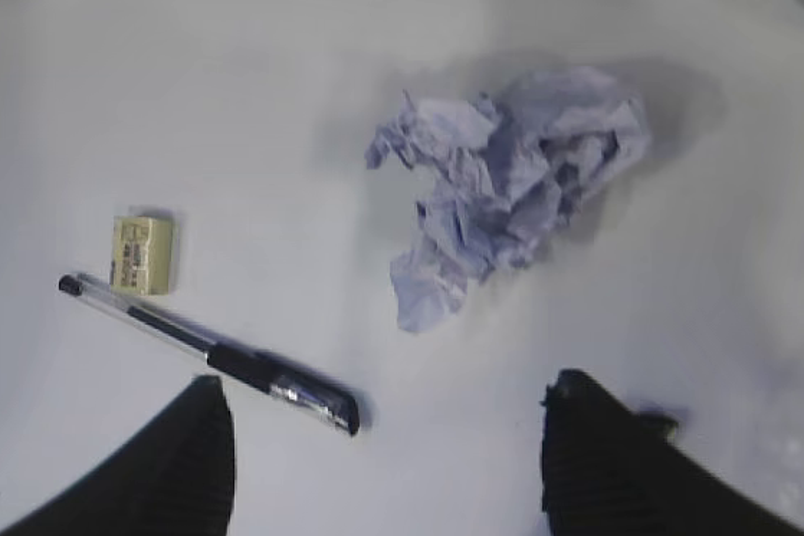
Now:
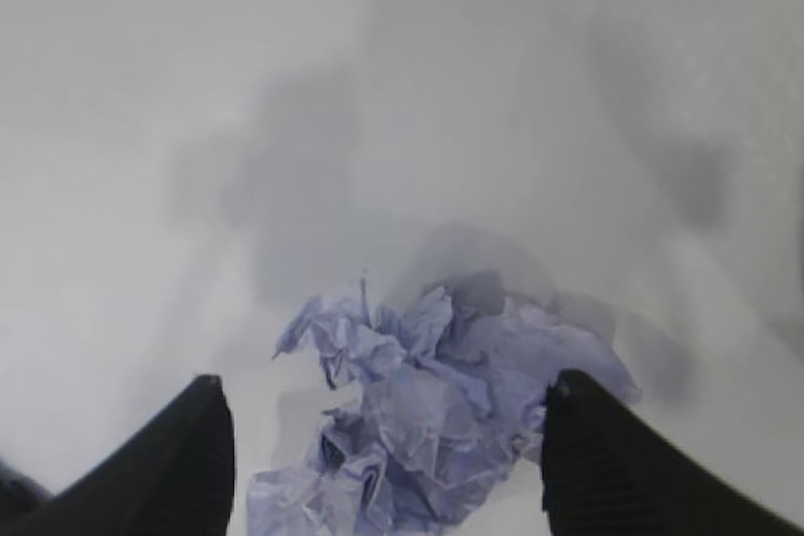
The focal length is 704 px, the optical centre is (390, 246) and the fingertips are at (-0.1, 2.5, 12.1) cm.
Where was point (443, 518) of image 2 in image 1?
[528, 240]
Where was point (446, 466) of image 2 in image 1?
[498, 181]
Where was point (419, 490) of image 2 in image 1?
[507, 232]
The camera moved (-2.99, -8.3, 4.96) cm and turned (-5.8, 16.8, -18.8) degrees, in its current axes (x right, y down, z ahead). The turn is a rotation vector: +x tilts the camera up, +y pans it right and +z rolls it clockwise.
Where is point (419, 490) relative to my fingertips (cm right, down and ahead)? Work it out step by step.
Match in image 1: (507, 232)
Lens distortion: small
With the camera's turn undone = (507, 232) rotated by (5.8, -16.8, 18.8) degrees = (313, 166)
Shift in y = 166 - 490 = -324 px
Pixels from centre = 166 - 246 = -80 px
Depth = (focal length · move down - pixels from centre · move ahead) / shift = (704 · (-8.3) - (-80) · 4.96) / (-324) = (-5843.2 - (-396.8)) / (-324) = -5446.4 / (-324) = 16.8 cm
Right of the camera = (x - centre x) · depth / focal length = (419 - 390) · 16.8 / 704 = 0.7 cm
Down from the camera = (y - centre y) · depth / focal length = (490 - 246) · 16.8 / 704 = 5.8 cm
Offset = (right, down, depth) - fingertips = (0.7, 5.8, 16.8) - (-0.1, 2.5, 12.1) = (0.8, 3.3, 4.7) cm
Would closing now pinch that exact spot? no
